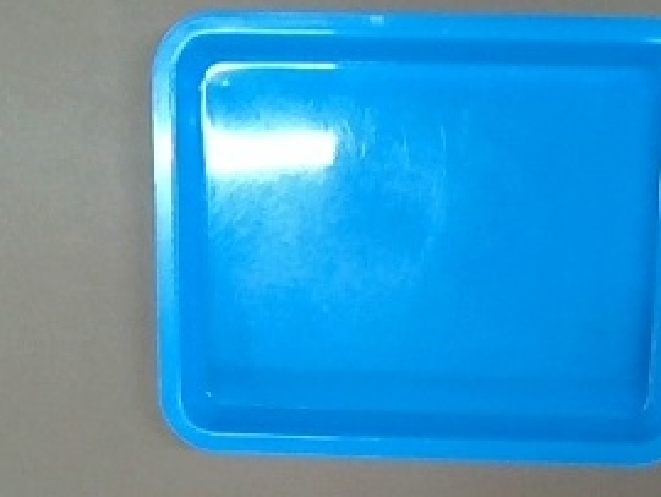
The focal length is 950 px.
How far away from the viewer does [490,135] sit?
59.3cm

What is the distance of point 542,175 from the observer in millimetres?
591

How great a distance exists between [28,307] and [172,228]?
117 millimetres

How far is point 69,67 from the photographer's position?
618mm

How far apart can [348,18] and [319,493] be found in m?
0.295

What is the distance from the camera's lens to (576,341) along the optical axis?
0.592 meters

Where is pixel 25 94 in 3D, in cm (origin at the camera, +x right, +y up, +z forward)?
(-18.7, 9.3, 62.1)

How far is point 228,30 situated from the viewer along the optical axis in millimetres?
578

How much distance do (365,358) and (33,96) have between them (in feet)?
0.862

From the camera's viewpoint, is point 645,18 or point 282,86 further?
point 282,86

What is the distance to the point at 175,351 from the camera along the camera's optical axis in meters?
0.592

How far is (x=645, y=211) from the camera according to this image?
585 mm

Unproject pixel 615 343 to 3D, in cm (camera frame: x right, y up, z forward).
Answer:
(18.1, -6.0, 58.9)

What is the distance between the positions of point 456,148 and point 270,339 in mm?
167

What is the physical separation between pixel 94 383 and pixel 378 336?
0.616 feet

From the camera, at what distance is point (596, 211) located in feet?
1.931

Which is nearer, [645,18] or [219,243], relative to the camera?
[645,18]

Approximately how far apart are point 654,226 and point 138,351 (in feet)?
1.106

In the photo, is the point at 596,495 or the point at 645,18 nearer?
the point at 645,18

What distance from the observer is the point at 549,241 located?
0.592 metres

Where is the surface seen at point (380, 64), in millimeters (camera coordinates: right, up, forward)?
(31, 109, 597)
